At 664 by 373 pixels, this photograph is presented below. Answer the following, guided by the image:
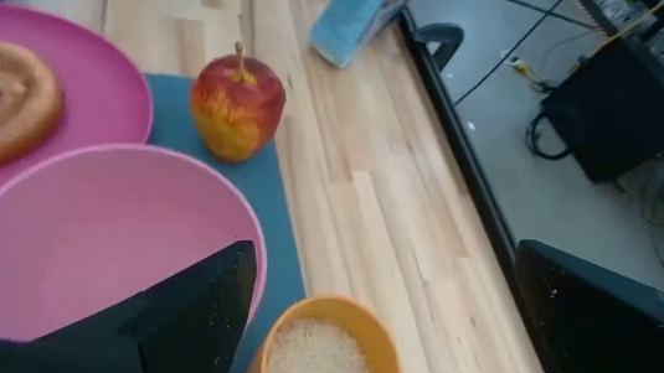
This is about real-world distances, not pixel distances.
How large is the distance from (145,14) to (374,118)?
0.267 meters

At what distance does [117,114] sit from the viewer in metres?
0.334

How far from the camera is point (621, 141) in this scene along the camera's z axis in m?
2.006

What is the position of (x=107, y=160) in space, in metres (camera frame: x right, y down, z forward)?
(-0.140, -0.016, 0.258)

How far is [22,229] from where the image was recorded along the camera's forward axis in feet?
0.763

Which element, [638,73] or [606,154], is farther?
[606,154]

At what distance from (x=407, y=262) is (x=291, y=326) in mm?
185

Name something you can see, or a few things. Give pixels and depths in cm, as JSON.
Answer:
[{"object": "bowl", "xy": [96, 233], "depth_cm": 27.3}]

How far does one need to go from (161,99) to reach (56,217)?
158mm

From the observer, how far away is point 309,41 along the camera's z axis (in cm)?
48.9

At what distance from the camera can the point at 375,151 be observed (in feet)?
1.476

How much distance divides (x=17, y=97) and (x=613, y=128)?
241.7 centimetres

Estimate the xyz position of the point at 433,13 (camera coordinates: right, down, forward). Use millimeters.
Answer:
(636, -1079, 2462)

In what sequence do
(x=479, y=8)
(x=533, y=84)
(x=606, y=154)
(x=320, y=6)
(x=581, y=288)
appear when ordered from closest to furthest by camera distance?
1. (x=581, y=288)
2. (x=320, y=6)
3. (x=606, y=154)
4. (x=533, y=84)
5. (x=479, y=8)

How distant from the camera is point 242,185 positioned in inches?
14.16

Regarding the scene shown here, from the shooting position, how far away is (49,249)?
0.251m

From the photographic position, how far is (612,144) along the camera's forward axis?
2036 mm
